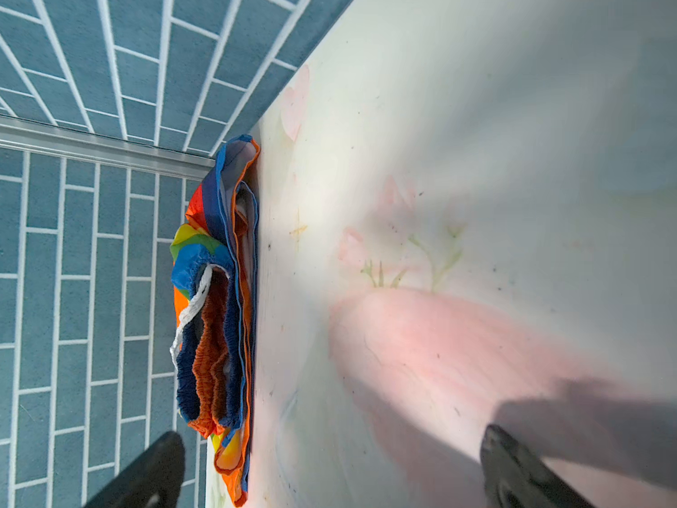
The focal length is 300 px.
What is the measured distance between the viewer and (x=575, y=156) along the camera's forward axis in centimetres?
8.3

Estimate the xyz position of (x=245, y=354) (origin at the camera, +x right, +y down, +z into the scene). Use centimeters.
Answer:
(-9.0, 9.1, 28.5)

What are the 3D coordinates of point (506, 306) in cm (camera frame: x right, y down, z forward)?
(5.1, 1.5, 9.4)

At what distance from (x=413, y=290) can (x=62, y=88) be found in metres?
0.421

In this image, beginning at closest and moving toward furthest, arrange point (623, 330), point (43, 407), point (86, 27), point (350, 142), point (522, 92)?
1. point (623, 330)
2. point (522, 92)
3. point (350, 142)
4. point (86, 27)
5. point (43, 407)

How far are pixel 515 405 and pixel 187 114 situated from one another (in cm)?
41.5

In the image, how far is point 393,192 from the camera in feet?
0.457

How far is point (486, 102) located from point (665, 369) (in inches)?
3.24

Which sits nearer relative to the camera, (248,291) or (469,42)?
(469,42)

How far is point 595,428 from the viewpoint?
7.4 cm

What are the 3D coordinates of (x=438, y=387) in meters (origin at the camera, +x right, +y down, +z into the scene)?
(0.037, 0.046, 0.113)

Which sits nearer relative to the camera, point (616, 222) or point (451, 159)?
point (616, 222)

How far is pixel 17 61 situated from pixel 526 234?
1.423ft

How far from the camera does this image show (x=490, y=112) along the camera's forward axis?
103mm

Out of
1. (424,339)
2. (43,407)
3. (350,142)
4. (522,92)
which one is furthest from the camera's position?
(43,407)

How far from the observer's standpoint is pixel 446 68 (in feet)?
0.390

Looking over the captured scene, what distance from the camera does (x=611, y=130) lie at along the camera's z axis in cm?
7.7

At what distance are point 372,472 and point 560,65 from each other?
6.31 inches

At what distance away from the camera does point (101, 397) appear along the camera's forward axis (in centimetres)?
45.1

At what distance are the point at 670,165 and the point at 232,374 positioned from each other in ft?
1.008

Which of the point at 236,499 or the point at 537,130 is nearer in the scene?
the point at 537,130

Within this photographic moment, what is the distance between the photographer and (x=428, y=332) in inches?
4.64

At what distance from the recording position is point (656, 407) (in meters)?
0.066
